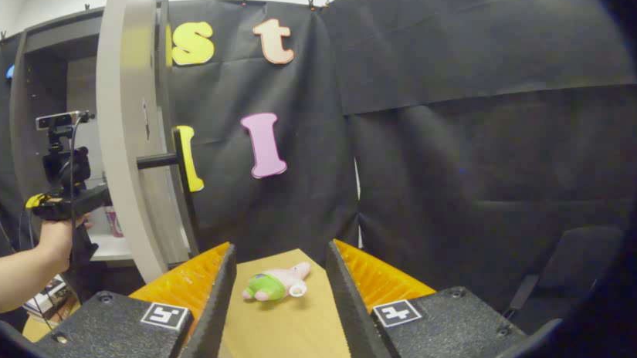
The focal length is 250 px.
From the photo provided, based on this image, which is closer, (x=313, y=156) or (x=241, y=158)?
(x=241, y=158)

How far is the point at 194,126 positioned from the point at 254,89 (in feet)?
1.072

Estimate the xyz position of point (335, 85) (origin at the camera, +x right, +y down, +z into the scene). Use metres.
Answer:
(0.098, -0.523, 1.156)

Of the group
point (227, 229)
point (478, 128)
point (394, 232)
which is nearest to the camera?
point (478, 128)

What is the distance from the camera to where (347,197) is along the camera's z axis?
4.211 feet

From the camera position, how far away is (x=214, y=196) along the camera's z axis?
3.196ft

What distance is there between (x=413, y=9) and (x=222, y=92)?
0.913m

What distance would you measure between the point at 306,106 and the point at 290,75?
185mm

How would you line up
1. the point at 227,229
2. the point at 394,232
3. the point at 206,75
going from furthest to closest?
the point at 394,232, the point at 227,229, the point at 206,75

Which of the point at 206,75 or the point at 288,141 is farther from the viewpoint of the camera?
the point at 288,141

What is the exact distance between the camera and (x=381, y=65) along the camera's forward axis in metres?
0.955

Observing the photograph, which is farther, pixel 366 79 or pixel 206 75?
pixel 366 79

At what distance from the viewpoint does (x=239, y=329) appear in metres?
0.573

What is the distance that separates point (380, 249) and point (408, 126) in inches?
29.07

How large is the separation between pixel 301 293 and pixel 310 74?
1.050m

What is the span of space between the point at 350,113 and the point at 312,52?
40.1 centimetres

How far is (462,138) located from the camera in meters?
0.803

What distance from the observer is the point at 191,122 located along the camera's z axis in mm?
883

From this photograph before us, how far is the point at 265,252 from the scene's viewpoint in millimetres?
1141

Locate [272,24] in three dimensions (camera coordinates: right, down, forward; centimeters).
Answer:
(-19.8, -86.8, 99.6)

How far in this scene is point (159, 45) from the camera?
35.9 cm

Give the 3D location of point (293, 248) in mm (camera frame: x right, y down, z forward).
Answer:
(-114, 405, 1216)

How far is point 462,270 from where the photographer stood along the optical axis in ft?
2.948
